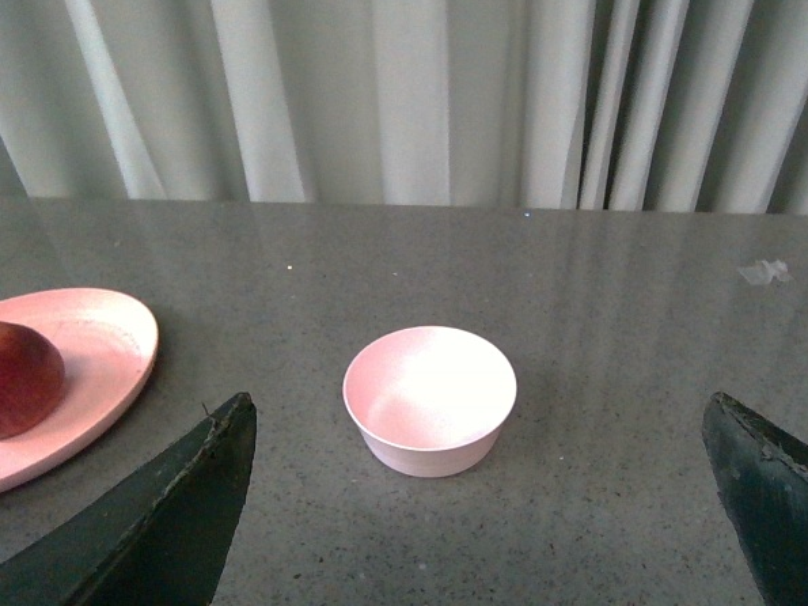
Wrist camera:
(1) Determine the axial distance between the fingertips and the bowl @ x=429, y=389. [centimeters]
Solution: 23.0 cm
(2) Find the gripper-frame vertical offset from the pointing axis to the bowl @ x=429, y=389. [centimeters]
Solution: 19.4 cm down
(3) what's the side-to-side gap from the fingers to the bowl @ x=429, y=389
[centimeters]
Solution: 1.3 cm to the left
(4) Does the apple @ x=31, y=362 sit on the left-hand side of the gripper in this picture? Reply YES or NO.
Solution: YES
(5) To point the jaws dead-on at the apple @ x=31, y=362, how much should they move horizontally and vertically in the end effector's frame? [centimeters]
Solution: 28.9 cm to the left, then 16.2 cm down
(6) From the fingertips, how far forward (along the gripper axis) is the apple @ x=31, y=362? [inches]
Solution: 8.6 in
